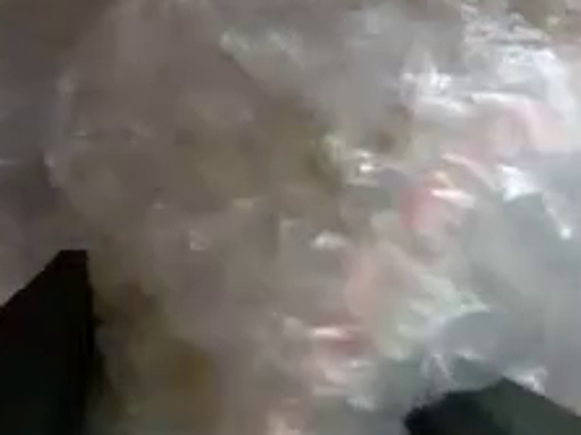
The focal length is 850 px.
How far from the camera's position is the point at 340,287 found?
73 mm

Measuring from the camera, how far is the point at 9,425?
62mm

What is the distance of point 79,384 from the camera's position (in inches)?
3.34

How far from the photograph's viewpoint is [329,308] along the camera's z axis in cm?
7.2

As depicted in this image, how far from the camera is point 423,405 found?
0.244 ft
